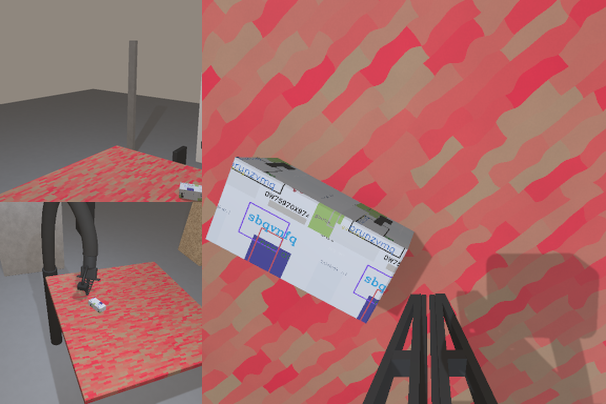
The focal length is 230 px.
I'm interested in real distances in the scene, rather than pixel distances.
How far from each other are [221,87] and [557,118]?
17.8 cm

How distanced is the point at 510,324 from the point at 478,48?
0.15 metres

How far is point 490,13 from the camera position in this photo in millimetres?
106

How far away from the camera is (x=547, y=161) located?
0.11 meters

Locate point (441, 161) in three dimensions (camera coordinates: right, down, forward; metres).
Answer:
(0.021, -0.022, 0.122)

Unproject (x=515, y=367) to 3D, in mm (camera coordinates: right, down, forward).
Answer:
(69, 102, 135)

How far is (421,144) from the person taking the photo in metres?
0.12

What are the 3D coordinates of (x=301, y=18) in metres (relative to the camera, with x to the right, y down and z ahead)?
(-0.050, -0.092, 0.121)

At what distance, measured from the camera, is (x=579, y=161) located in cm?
11.0

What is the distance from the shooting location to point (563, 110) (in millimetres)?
108

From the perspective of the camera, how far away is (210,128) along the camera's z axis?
139mm

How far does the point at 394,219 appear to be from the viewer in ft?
0.43

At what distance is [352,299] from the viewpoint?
11.1 cm

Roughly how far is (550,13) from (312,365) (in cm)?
24.0

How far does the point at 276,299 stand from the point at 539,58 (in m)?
0.20

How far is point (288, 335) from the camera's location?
155mm
